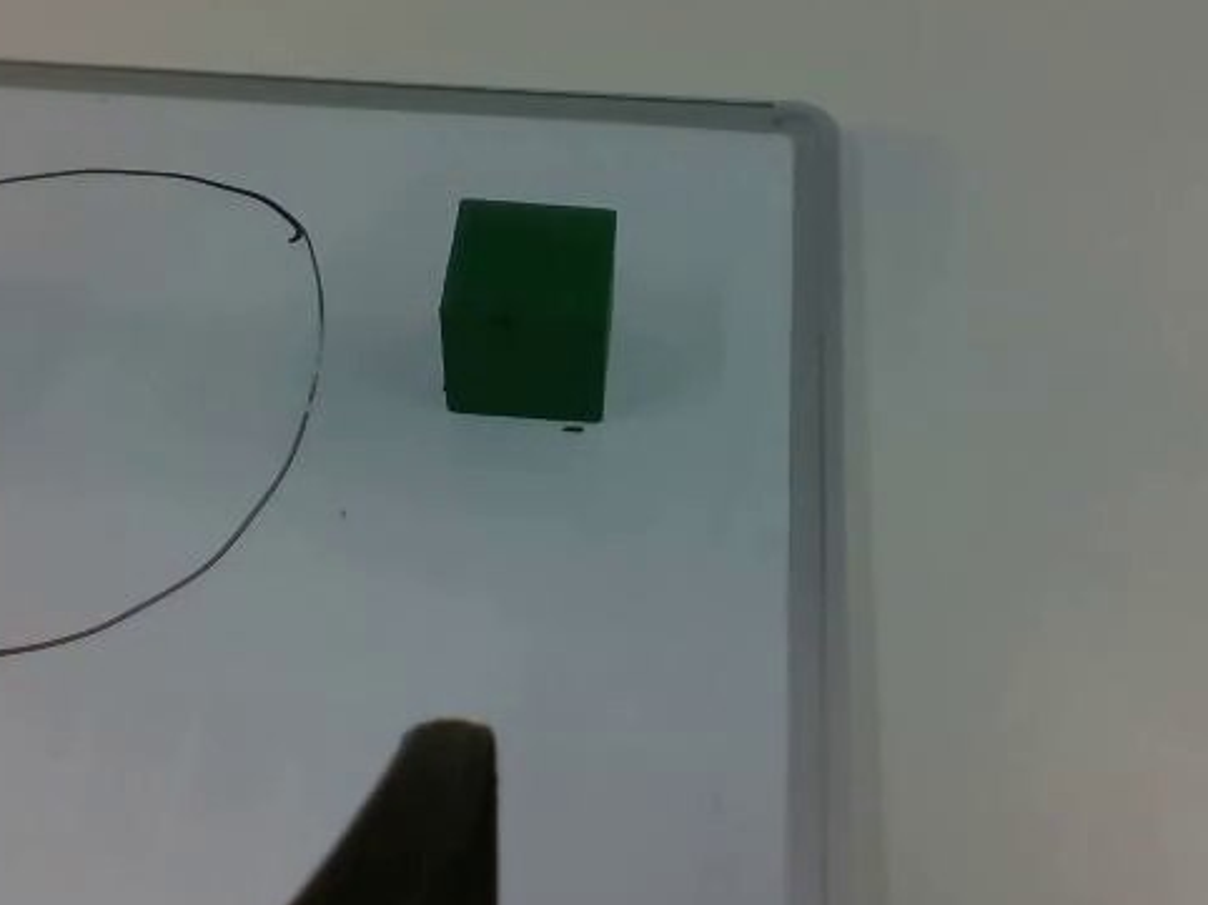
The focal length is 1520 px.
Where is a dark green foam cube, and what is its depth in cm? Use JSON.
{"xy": [525, 314], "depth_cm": 45.4}
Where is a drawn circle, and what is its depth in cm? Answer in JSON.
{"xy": [18, 359], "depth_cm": 50.9}
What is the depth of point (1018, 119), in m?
0.593
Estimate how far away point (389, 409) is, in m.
0.493
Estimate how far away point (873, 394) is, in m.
0.499
